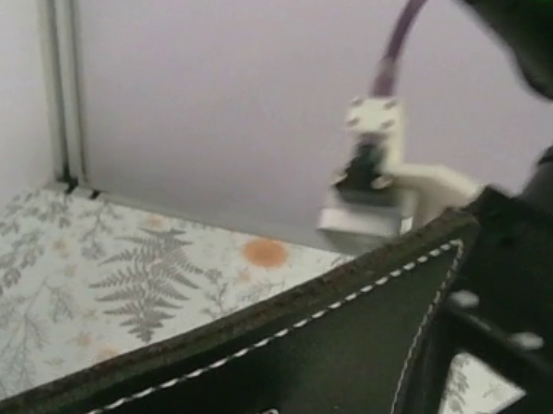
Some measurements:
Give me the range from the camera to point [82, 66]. 68.0 centimetres
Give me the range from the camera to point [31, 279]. 57.6 centimetres
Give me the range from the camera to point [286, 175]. 69.7 centimetres
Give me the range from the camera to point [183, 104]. 67.9 centimetres
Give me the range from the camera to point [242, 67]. 64.0 centimetres
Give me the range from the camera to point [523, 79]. 24.6 centimetres
